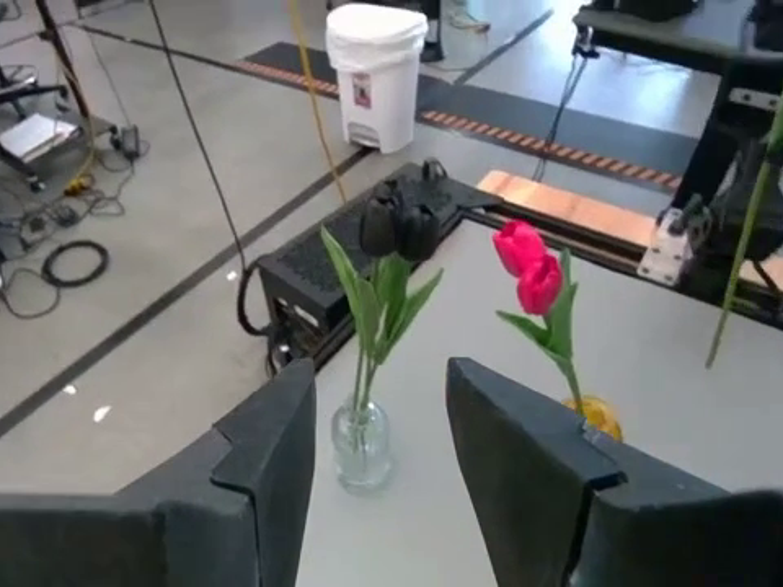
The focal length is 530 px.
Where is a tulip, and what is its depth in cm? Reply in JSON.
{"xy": [516, 238], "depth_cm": 38.7}
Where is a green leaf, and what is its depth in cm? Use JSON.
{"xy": [527, 326], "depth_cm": 41.8}
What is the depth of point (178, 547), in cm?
3.7
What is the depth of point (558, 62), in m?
3.359
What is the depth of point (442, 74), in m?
3.367
